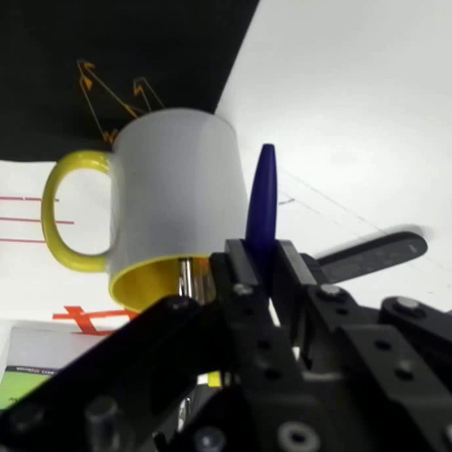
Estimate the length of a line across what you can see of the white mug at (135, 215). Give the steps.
Real size ~ 11.3 cm
Edge pixels: (49, 249), (242, 174)
Size in pixels = sqrt((242 - 49)**2 + (249 - 174)**2) = 207 px
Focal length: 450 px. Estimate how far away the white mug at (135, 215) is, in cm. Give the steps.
Depth = focal length * real size / size in pixels = 450 * 11.3 / 207 = 24.6 cm
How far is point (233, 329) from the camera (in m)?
0.102
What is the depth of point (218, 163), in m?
0.244
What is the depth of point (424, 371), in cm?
8.6
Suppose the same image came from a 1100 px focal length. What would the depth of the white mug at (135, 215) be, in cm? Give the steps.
Depth = focal length * real size / size in pixels = 1100 * 11.3 / 207 = 60.0 cm
